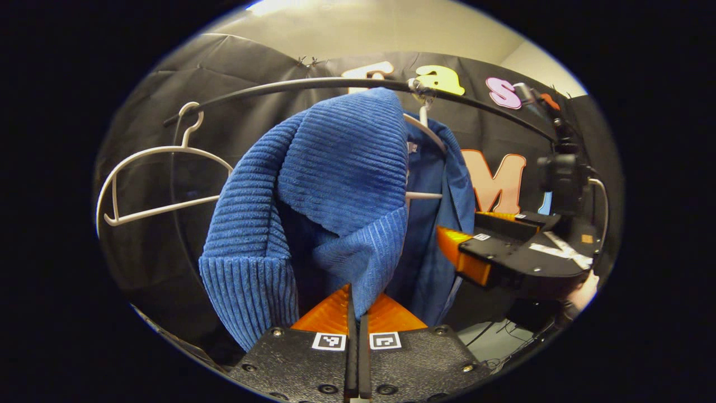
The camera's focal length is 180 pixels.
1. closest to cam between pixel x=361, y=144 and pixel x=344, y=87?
Pixel x=361, y=144
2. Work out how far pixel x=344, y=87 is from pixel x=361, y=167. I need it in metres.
0.166 metres
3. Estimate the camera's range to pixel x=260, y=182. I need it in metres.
0.080 metres
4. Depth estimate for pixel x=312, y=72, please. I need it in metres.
0.800 metres
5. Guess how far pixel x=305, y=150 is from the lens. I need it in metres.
0.086 metres
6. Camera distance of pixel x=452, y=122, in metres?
0.545 metres
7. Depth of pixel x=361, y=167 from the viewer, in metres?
0.094 metres
